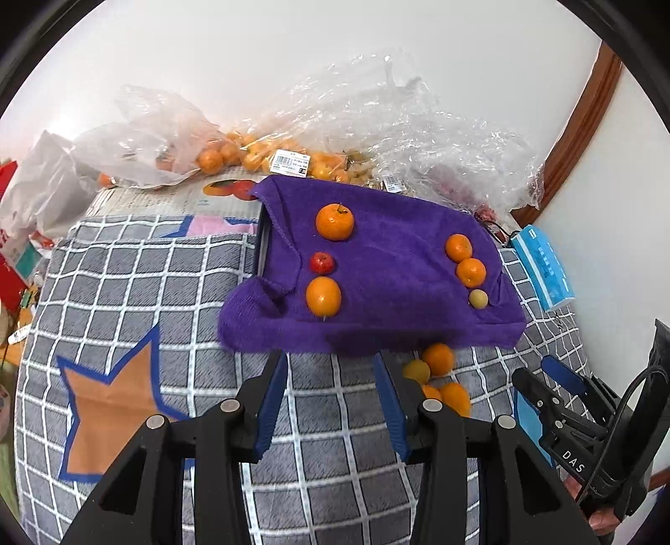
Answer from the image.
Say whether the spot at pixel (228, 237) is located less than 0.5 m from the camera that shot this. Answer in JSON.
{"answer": true}
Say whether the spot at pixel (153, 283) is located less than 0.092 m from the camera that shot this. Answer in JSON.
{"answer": false}
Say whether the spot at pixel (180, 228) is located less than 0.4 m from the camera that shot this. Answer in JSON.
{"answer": true}
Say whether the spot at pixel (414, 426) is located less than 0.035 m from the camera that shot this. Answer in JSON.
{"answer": false}
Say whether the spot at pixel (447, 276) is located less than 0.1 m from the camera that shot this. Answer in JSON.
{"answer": false}
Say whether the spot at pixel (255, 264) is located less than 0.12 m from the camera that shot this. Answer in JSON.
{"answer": false}
